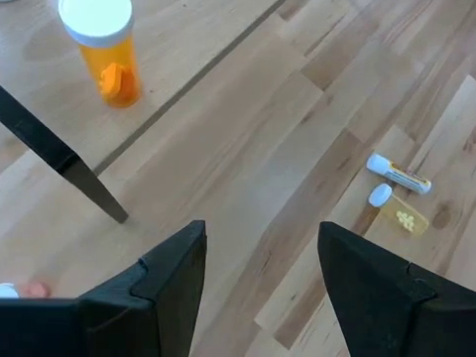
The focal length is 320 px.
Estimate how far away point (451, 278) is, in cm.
35.2
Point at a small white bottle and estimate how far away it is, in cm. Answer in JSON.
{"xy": [381, 167], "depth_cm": 35.8}
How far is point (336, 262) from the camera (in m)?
0.090
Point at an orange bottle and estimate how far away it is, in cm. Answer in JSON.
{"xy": [96, 19], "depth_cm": 11.9}
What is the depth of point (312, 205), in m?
0.342
